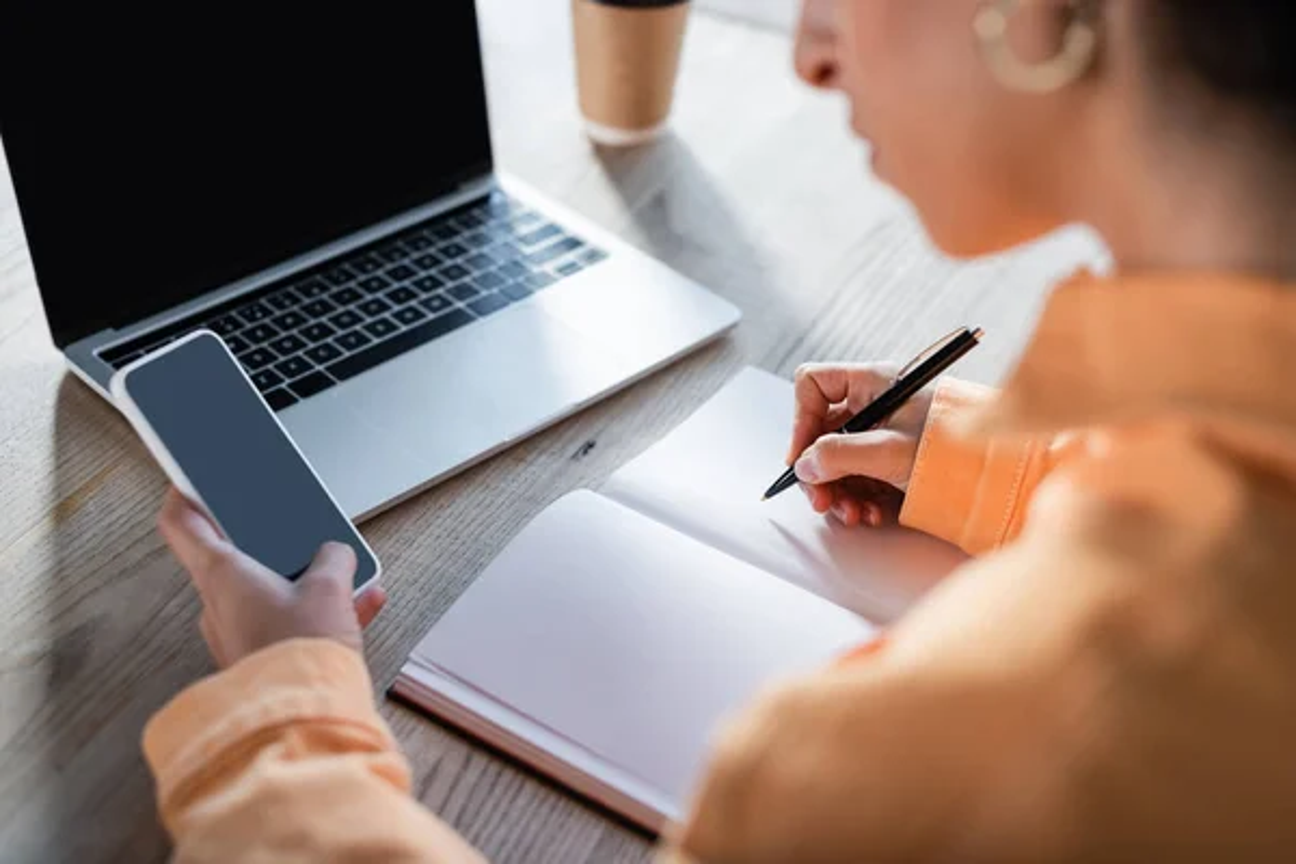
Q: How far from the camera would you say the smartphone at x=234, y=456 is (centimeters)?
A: The smartphone at x=234, y=456 sits about 89.7 centimeters away.
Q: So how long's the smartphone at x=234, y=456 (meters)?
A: That's around 0.136 meters.
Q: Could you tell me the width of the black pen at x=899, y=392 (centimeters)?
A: About 0.9 centimeters across.
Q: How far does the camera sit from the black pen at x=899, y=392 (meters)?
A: It's 0.996 meters away.
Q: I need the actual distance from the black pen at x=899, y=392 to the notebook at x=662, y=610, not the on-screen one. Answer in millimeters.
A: Approximately 174 millimeters.
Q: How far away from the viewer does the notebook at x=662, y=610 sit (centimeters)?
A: It's about 90.6 centimeters away.
